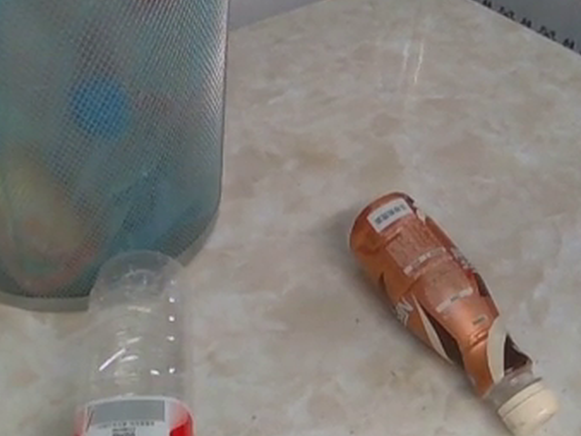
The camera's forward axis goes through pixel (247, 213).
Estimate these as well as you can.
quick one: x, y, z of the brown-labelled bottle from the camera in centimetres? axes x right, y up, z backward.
[11.5, -5.3, -40.5]
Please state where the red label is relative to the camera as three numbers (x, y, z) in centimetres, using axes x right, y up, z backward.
[-5.7, -10.3, -33.3]
